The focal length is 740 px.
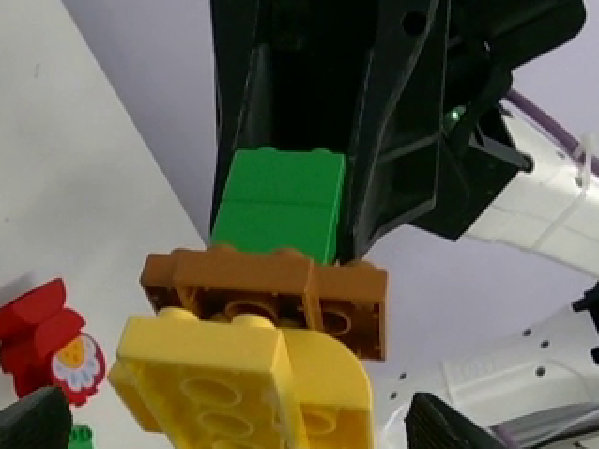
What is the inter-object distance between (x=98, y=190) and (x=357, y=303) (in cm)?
52.3

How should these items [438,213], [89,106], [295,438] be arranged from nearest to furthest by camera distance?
[295,438], [438,213], [89,106]

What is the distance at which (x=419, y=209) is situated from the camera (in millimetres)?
260

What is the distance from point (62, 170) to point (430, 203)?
1.432 feet

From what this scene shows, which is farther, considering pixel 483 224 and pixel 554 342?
pixel 554 342

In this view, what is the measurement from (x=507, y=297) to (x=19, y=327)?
58.0 centimetres

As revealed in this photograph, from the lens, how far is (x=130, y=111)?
0.816 m

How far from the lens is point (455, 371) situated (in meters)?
0.553

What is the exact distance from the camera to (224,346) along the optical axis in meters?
0.140

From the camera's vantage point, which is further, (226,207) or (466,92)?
(466,92)

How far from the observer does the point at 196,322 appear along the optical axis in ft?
0.470

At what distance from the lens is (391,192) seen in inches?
10.29

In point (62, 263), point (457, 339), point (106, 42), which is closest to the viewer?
point (62, 263)

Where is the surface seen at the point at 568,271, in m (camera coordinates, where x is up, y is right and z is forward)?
(-0.054, 0.301, 0.839)

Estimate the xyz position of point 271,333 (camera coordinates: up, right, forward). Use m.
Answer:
(-0.021, -0.005, 0.141)

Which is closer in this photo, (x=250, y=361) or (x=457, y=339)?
(x=250, y=361)

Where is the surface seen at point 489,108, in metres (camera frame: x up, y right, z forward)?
(0.055, 0.091, 0.367)

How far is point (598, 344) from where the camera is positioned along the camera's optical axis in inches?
20.27

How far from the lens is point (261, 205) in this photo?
202 mm

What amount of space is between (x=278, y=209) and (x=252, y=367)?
7.0 centimetres

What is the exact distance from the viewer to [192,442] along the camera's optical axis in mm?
175

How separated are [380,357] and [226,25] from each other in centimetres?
12.3

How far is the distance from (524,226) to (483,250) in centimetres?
43.2
